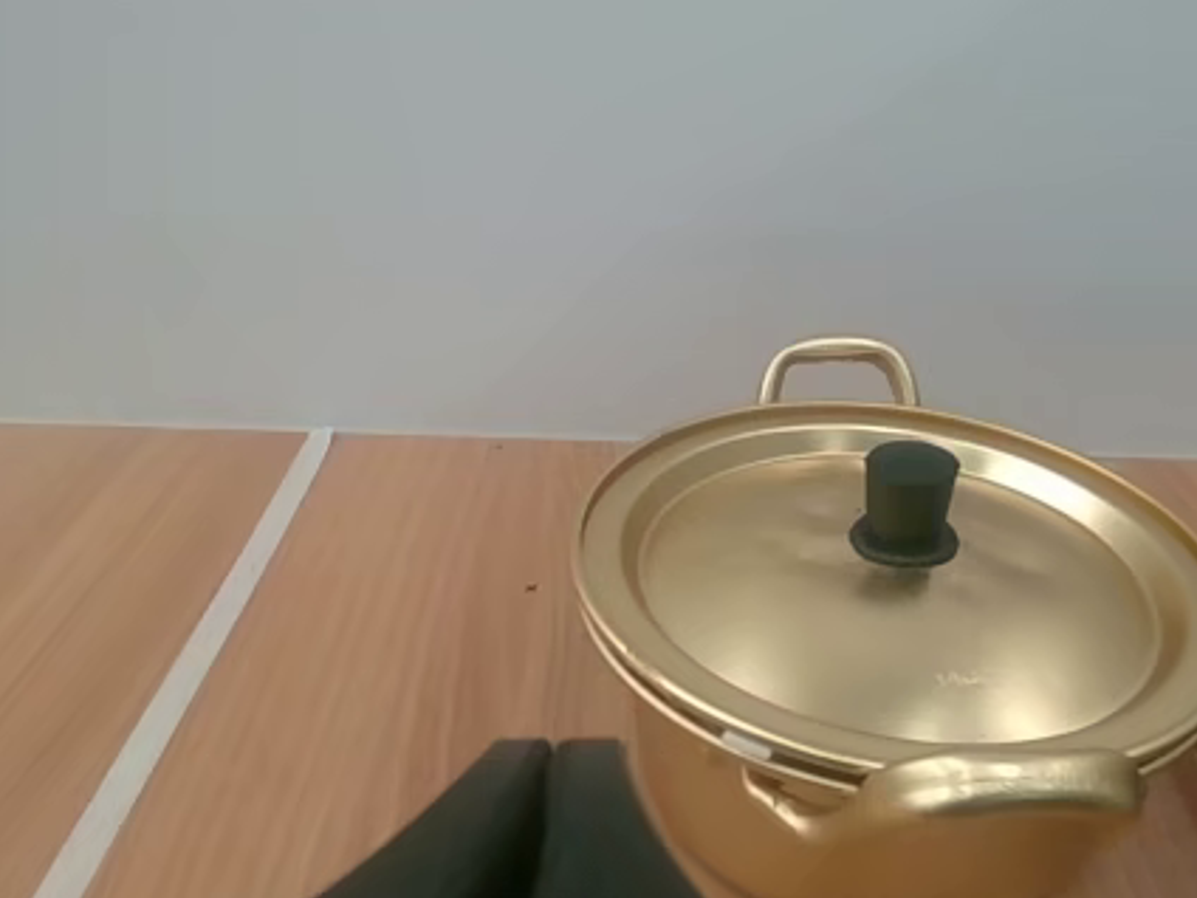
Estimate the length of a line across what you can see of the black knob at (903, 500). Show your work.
True size ≈ 3.1 cm
Edges: (903, 441), (903, 566)
Size in the image = 566 - 441 = 125 px
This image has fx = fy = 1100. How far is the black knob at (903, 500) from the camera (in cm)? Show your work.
Depth = focal length * true size / size in the image = 1100 * 3.1 / 125 = 27.3 cm
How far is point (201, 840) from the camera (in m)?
0.29
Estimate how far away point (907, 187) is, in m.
0.44
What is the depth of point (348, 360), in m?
0.48
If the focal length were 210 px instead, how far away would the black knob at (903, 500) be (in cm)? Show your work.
Depth = focal length * true size / size in the image = 210 * 3.1 / 125 = 5.2 cm
